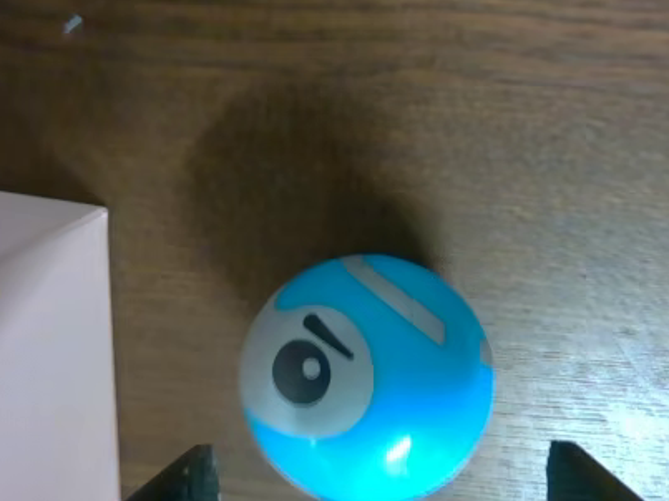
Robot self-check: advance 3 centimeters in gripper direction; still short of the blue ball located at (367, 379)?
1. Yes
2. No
2.
